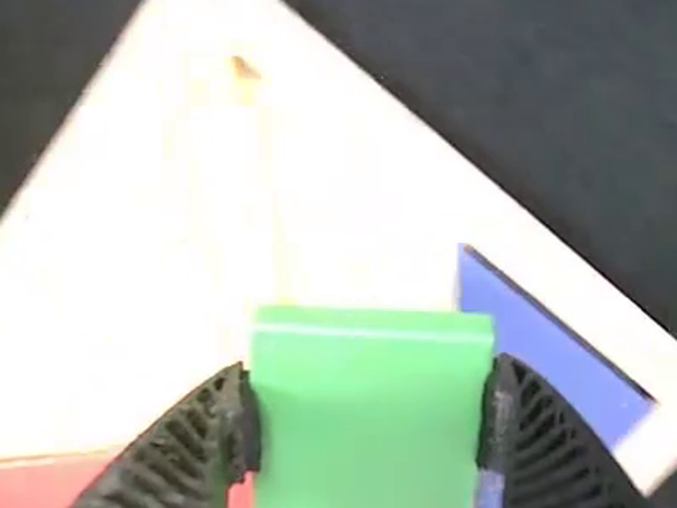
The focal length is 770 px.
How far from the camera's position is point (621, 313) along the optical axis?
146mm

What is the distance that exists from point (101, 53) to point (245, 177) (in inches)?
1.26

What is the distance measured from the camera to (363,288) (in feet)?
0.480

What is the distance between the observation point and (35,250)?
143mm

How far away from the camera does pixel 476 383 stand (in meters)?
0.118

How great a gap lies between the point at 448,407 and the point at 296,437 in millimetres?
25

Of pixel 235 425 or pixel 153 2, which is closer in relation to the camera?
pixel 235 425

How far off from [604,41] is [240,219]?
0.072m

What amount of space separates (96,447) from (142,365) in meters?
0.020

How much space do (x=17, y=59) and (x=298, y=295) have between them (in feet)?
0.208

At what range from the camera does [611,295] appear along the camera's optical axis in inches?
5.71

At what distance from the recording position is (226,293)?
0.146 metres

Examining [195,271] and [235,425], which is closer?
[235,425]

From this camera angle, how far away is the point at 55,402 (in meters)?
0.150

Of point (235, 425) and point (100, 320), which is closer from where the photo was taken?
point (235, 425)

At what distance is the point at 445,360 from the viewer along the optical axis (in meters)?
0.117

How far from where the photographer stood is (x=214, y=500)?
98mm

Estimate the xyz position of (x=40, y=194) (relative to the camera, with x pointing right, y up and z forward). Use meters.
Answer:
(-0.053, 0.011, 0.141)

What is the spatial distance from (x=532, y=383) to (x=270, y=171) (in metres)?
0.059

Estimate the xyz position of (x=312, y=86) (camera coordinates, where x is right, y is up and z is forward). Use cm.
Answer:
(-0.5, 2.9, 13.7)

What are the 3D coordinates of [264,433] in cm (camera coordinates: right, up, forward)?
(-1.2, -2.9, 12.4)
